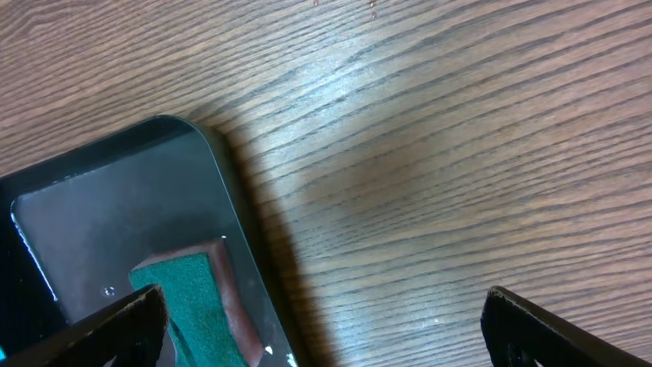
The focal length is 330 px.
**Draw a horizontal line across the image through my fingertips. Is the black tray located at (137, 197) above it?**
Yes.

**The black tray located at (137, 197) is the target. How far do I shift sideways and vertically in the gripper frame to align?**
0.127 metres left, 0.031 metres down.

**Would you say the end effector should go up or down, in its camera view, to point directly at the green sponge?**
Down.

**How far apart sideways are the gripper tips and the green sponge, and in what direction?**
0.075 metres left.

